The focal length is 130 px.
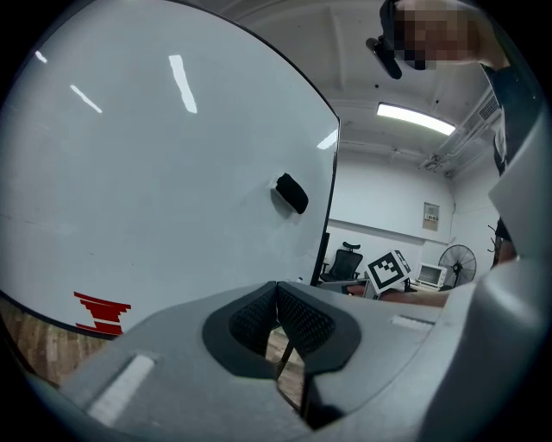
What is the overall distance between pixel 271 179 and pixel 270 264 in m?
0.229

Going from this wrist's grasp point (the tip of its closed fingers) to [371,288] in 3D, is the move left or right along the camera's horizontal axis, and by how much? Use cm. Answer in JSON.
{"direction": "right", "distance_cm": 17.2}

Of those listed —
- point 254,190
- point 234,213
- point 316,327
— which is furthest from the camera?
point 254,190

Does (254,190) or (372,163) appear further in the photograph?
(372,163)

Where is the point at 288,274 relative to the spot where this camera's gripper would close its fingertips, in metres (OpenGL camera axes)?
(0.033, -0.128, -0.302)

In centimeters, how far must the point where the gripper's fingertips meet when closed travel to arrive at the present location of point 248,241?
20.4

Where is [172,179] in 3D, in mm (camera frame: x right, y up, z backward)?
(-178, 70, -185)

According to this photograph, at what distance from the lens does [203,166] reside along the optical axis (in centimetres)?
21.5

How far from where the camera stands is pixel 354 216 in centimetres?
252.1

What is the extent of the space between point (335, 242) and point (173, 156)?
2.917 meters

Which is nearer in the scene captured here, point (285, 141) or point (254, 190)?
point (254, 190)

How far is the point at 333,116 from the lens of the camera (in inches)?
19.76

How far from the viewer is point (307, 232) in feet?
1.477

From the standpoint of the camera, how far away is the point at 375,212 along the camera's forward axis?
92.38 inches

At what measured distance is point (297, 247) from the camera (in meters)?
0.426

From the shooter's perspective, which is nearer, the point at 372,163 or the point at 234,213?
the point at 234,213

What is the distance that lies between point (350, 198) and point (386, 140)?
1.528 m

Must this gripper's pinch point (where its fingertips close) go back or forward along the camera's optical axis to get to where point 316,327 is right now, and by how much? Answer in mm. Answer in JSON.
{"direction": "back", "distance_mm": 49}

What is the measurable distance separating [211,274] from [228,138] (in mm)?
287

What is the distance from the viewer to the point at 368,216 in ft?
7.871

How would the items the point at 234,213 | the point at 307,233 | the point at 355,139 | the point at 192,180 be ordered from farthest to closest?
the point at 355,139
the point at 307,233
the point at 234,213
the point at 192,180

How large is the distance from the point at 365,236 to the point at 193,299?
9.812 feet

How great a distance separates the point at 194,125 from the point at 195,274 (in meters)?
0.289

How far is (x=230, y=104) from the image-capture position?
0.728 feet

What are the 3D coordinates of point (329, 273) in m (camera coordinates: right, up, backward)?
(1.044, -1.063, -2.366)

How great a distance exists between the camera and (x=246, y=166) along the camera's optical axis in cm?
27.2

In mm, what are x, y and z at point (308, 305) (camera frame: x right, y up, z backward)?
(20, -52, -70)
